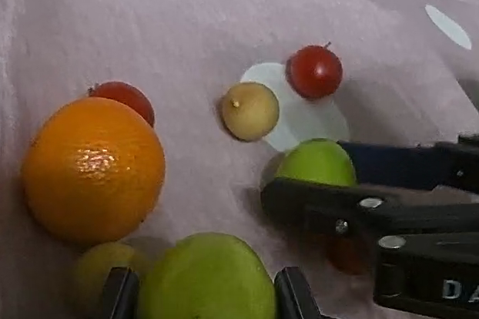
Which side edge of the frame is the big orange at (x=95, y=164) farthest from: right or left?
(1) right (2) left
(1)
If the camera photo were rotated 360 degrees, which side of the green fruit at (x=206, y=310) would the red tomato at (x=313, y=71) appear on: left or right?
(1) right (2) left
(1)
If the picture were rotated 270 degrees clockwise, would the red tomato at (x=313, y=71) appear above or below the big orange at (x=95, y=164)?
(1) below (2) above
(2)
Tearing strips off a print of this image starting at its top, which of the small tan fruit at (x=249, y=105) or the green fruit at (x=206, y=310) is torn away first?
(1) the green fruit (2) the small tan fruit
(2)
